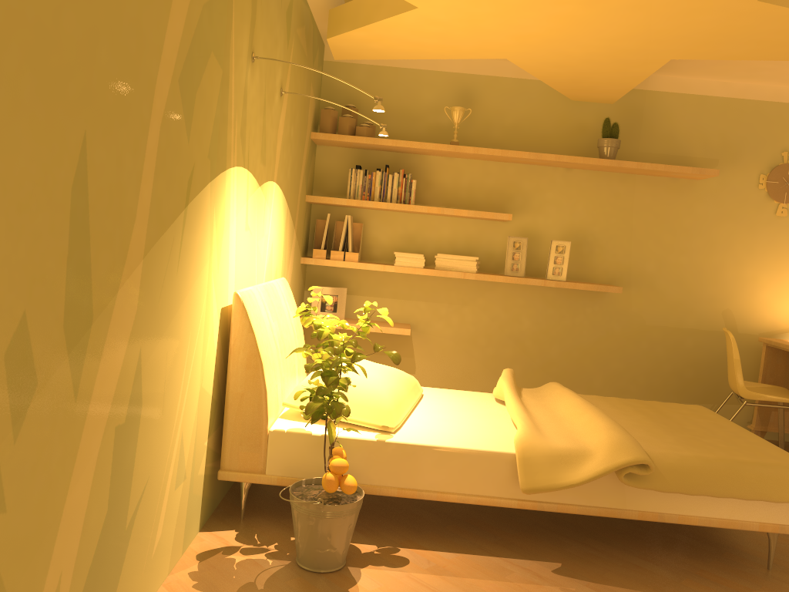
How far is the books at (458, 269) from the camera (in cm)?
455.4
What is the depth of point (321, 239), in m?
4.503
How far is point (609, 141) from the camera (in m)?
4.375
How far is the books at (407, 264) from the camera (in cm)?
456.0
